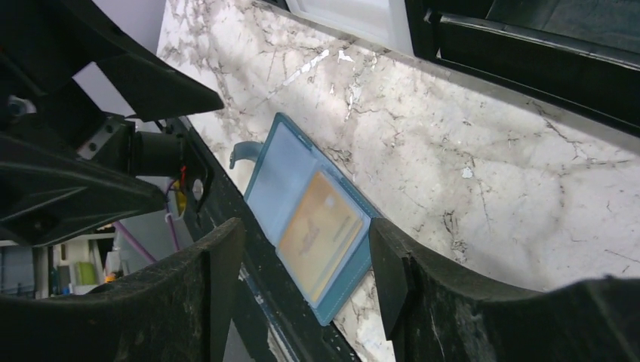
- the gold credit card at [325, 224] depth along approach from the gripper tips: 5 cm
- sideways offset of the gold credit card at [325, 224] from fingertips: right by 1 cm
